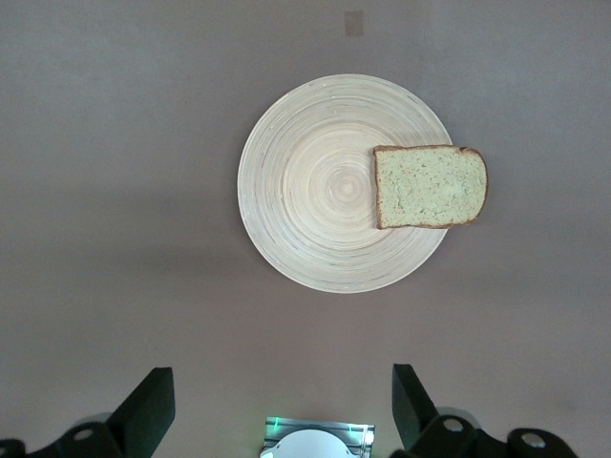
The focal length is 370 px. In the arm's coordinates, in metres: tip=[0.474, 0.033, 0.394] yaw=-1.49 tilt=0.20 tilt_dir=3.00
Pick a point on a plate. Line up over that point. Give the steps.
Plate: at (306, 180)
Where the gripper would land: (313, 199)
Offset right in the picture ≈ -0.009 m
Offset up in the picture ≈ 0.028 m
Picture right, in the arm's axes = (cos(yaw), sin(yaw)) = (cos(-1.49), sin(-1.49)) = (0.081, -0.997)
Picture up, in the arm's axes = (-sin(yaw), cos(yaw)) = (0.997, 0.081)
Move = offset right × picture right + offset up × picture up = -0.009 × (0.081, -0.997) + 0.028 × (0.997, 0.081) = (0.027, 0.011) m
New position = tip + move = (0.474, 0.033) + (0.027, 0.011) = (0.501, 0.044) m
Length of the move = √(0.027² + 0.011²) = 0.029 m
Lined up before the move (within 0.02 m)? 0.029 ≥ 0.02, so no
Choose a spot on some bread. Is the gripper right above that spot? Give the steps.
Bread: at (433, 185)
Where the gripper would land: (313, 199)
Offset right in the picture ≈ 0.162 m
Offset up in the picture ≈ 0.026 m
Picture right, in the arm's axes = (cos(yaw), sin(yaw)) = (cos(-1.49), sin(-1.49)) = (0.081, -0.997)
Picture up, in the arm's axes = (-sin(yaw), cos(yaw)) = (0.997, 0.081)
Move = offset right × picture right + offset up × picture up = 0.162 × (0.081, -0.997) + 0.026 × (0.997, 0.081) = (0.039, -0.159) m
New position = tip + move = (0.474, 0.033) + (0.039, -0.159) = (0.513, -0.126) m
Length of the move = √(0.039² + (-0.159)²) = 0.164 m
Lined up (within 0.02 m)? 0.164 ≥ 0.02, so no
